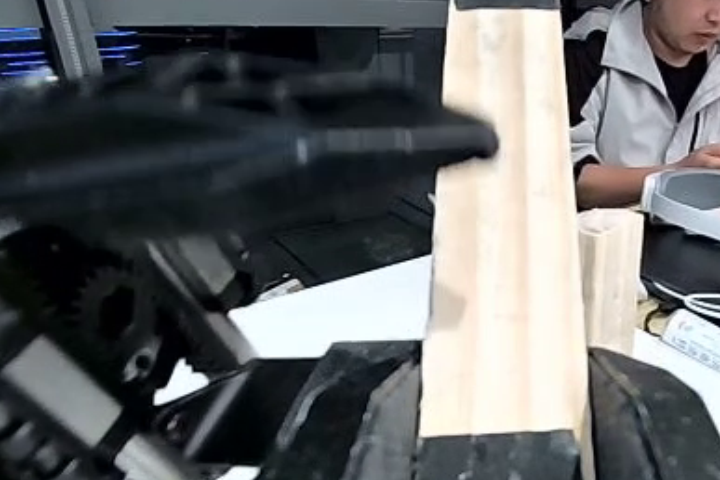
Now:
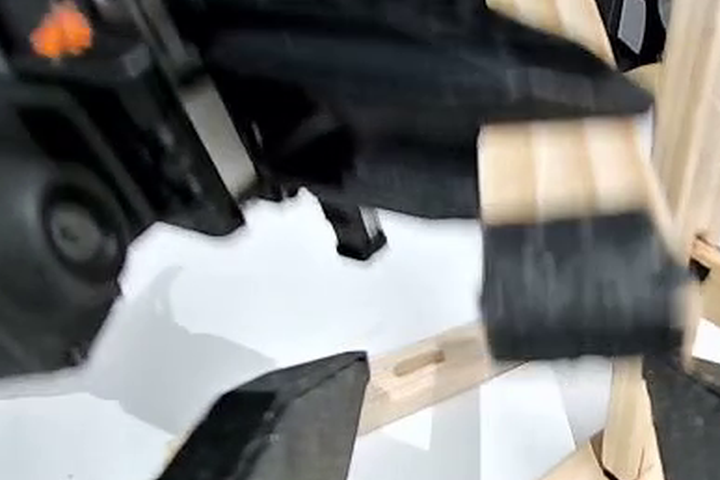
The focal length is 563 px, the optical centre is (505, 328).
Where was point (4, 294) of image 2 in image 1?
moved
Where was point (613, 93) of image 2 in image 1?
moved
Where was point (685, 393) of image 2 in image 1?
on the gripper
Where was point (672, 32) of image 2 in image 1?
hidden
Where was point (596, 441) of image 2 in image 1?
out of view
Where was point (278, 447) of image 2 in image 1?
on the gripper
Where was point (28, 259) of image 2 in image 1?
moved
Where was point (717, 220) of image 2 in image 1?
hidden
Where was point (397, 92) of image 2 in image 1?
moved
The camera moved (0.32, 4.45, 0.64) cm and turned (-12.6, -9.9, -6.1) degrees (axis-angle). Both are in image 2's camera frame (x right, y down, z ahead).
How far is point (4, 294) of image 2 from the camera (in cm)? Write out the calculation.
Match in image 1: it moved, so can't triangulate
Depth ≈ 8.5 cm
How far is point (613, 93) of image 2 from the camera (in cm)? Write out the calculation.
Match in image 1: it moved, so can't triangulate
Depth ≈ 9.7 cm
